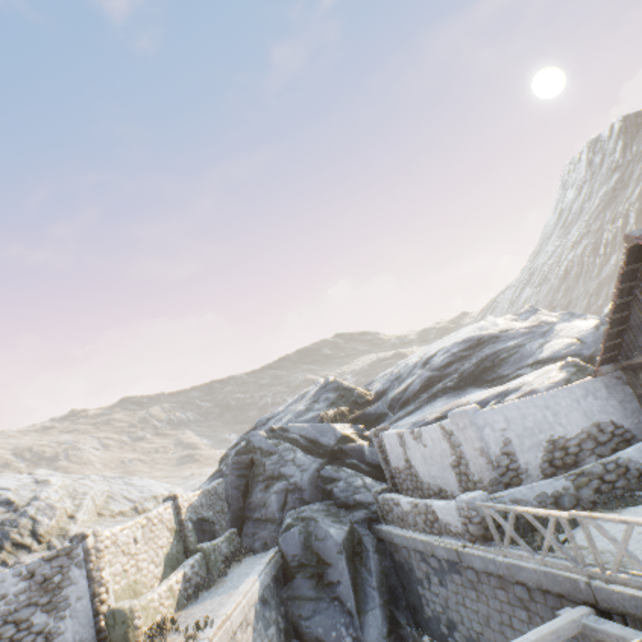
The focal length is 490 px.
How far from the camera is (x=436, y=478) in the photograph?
55.3 ft

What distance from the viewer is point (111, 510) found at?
24.6m

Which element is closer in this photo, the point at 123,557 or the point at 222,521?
the point at 123,557

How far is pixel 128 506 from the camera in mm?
25239

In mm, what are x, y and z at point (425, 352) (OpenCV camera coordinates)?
(6925, 2054, 34893)

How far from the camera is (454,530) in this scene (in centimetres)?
1470

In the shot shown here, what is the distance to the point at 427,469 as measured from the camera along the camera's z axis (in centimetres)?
1724

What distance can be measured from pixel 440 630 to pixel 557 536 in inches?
240

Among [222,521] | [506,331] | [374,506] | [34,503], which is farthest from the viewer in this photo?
[506,331]

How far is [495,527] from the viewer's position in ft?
44.5

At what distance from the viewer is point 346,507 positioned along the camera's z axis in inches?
796

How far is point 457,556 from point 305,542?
275 inches

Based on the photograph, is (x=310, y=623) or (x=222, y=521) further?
(x=222, y=521)

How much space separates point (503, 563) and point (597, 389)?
6079 millimetres

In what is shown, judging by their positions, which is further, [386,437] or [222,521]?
[222,521]

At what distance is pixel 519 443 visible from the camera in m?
14.7

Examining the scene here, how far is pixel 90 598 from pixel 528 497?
12.1 meters

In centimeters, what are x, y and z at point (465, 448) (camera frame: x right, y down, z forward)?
(395, 354, 1479)

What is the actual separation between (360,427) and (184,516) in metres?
9.19

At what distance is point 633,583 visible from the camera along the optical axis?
9100 mm

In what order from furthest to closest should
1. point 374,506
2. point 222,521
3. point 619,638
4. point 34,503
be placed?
1. point 222,521
2. point 34,503
3. point 374,506
4. point 619,638

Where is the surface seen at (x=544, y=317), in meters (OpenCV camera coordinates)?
(13.33, -0.34, 31.55)

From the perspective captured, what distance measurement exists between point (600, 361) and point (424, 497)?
7229 millimetres
